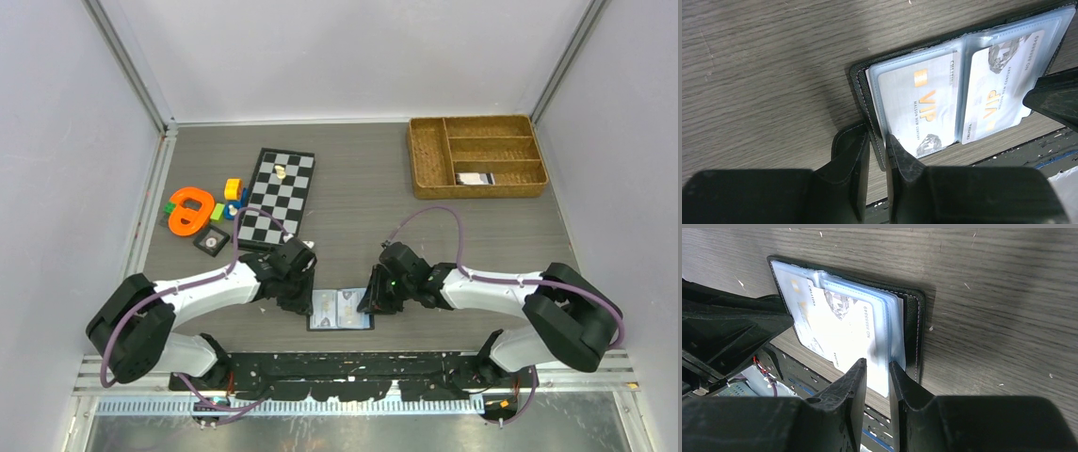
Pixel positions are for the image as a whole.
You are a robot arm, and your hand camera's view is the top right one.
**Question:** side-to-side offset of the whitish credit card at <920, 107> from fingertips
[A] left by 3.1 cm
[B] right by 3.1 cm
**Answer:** [B]

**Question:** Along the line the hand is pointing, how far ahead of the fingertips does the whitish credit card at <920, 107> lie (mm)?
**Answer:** 11 mm

